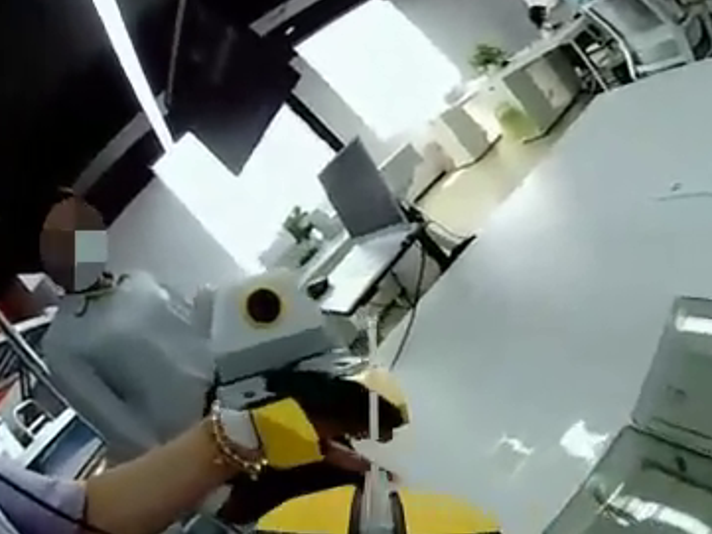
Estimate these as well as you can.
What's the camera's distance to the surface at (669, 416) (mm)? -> It's about 246 millimetres away.
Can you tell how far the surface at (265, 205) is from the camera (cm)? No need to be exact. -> About 415 centimetres.
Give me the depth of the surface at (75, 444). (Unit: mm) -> Estimated at 1585 millimetres.
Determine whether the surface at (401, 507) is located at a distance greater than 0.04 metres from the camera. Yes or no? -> Yes.
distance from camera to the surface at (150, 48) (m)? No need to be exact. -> About 2.63 metres from the camera.
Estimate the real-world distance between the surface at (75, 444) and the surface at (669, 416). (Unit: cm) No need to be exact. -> About 226 centimetres.
